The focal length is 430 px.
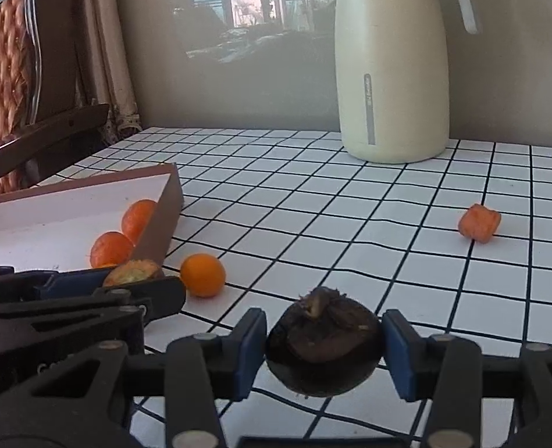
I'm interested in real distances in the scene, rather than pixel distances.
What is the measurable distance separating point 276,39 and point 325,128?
159 millimetres

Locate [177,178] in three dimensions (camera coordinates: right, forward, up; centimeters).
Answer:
(-9.9, 42.5, 4.5)

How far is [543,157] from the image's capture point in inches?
17.11

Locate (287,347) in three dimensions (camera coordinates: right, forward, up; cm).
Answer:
(0.3, 12.7, -3.7)

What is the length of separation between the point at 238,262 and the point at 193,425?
0.278 meters

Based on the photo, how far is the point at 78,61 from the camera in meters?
0.783

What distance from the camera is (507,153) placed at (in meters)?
0.458

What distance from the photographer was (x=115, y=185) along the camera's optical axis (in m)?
0.442

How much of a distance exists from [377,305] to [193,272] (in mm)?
125

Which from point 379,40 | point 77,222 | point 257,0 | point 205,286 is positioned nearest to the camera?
point 205,286

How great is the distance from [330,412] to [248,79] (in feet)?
1.921

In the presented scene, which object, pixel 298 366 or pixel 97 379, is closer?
pixel 97 379

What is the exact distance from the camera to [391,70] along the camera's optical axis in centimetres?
42.1

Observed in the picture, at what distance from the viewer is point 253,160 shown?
0.545 m

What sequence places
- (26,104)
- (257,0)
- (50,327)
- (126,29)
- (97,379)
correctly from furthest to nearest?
1. (126,29)
2. (26,104)
3. (257,0)
4. (50,327)
5. (97,379)

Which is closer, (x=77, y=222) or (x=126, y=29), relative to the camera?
(x=77, y=222)

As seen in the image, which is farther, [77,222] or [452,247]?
[77,222]

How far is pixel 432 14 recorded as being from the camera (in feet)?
1.316

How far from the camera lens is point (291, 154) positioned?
54.4cm

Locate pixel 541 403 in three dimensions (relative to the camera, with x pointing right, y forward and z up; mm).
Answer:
(45, 60, -32)

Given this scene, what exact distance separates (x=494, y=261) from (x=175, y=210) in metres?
0.285

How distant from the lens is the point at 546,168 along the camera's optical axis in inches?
16.00

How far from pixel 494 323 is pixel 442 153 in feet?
0.976
